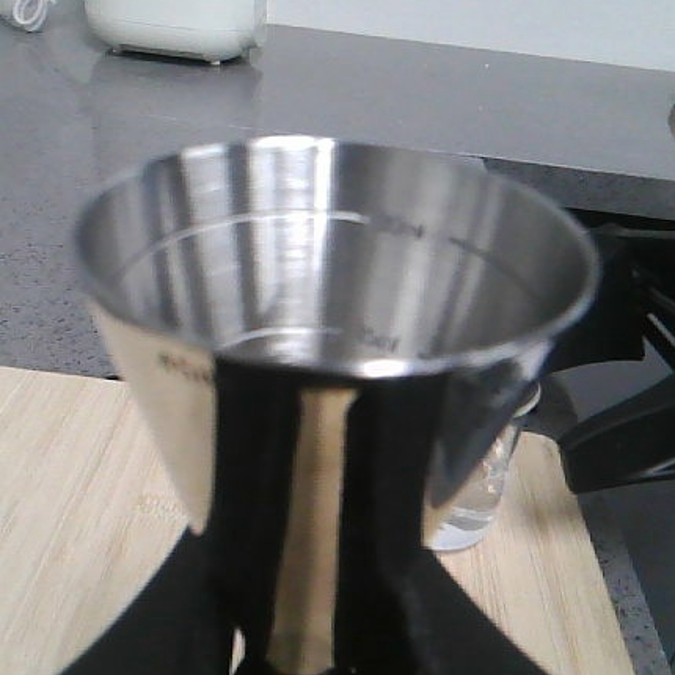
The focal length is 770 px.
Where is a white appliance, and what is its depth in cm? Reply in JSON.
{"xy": [176, 16], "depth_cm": 89.7}
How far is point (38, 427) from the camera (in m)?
0.296
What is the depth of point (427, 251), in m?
0.095
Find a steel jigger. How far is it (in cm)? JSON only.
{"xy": [333, 303], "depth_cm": 10.1}
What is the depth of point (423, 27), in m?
1.233
